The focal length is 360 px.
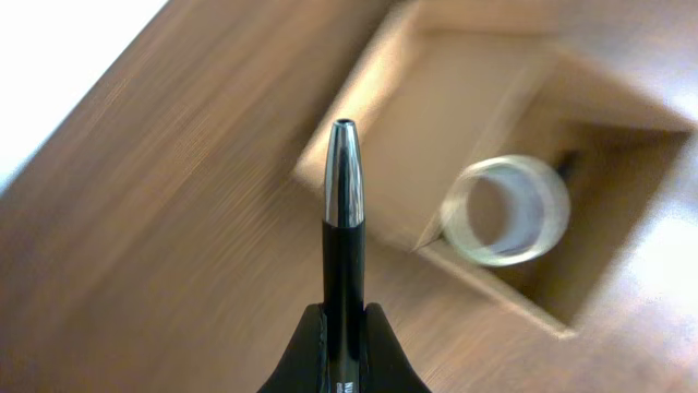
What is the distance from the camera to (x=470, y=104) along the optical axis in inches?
11.20

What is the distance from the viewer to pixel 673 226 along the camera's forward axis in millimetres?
362

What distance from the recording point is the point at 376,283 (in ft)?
1.219

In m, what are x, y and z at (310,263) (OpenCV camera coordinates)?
(-0.042, 0.070, 0.375)

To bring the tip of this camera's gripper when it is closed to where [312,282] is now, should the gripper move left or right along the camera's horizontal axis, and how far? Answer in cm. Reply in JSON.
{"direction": "left", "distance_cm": 3.9}

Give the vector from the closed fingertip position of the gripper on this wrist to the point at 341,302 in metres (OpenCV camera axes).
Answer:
(-0.001, -0.009, -0.011)

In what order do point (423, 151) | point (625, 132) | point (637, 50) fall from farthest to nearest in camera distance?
1. point (637, 50)
2. point (625, 132)
3. point (423, 151)

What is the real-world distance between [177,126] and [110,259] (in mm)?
162

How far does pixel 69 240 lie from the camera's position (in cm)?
38.4

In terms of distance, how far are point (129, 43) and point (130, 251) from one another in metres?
0.227

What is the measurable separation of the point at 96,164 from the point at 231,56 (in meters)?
0.189

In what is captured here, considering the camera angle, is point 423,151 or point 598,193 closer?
point 423,151

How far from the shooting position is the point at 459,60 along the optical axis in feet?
1.011

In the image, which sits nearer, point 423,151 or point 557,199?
point 423,151

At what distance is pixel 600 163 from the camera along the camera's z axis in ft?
1.193

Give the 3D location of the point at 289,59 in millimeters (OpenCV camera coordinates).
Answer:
(-64, -147, 377)

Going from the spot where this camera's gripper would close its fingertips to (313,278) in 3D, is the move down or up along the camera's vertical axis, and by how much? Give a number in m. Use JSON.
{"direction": "down", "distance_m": 0.052}

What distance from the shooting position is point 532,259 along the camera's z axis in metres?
0.361

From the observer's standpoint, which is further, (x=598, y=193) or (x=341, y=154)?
(x=598, y=193)

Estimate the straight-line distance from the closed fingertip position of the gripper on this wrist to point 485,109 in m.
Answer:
0.232

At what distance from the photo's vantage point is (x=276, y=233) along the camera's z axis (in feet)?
1.235

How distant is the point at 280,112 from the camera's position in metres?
0.377

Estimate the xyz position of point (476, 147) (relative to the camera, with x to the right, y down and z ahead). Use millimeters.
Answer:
(96, -37, 268)

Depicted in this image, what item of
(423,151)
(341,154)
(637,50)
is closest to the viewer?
(341,154)

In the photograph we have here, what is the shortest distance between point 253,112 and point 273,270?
0.169m

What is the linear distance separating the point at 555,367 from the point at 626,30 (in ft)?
1.177

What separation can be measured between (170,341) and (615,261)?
0.422 meters
